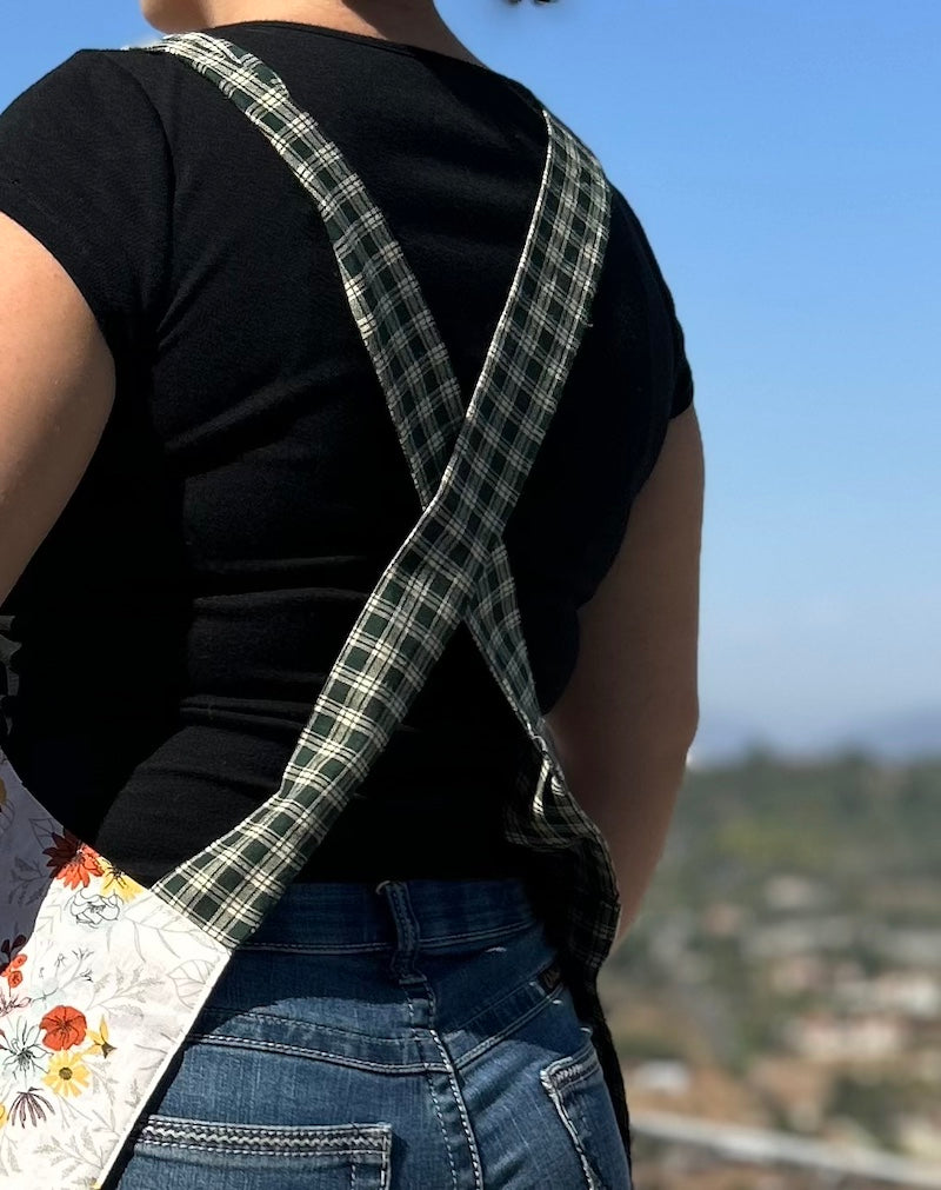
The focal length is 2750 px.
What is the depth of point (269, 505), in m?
1.37
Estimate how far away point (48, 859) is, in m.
1.36
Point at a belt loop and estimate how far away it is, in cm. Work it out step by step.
Location: (402, 930)
Endpoints: (394, 881), (411, 982)
Apparent size = √((411 − 394)² + (982 − 881)²) = 102 px
Physical size ≈ 5.2 cm
Distance from the camera = focal length × physical size / apparent size = 2750 × 5.2 / 102 = 140.2 cm
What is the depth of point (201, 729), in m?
1.38
